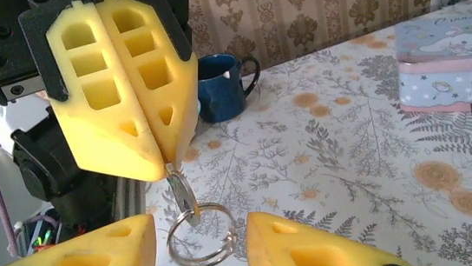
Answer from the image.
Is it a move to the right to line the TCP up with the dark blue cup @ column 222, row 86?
Yep
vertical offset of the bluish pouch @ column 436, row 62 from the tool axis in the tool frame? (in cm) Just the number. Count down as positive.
5.4
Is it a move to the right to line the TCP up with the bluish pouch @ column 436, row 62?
Yep
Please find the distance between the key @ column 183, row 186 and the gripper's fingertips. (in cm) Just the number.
1.7
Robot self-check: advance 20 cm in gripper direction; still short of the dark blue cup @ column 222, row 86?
Yep
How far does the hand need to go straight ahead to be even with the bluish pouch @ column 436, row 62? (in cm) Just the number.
30.5
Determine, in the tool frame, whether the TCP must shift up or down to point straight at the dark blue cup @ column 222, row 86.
down
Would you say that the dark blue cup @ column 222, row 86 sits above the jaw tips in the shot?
Yep
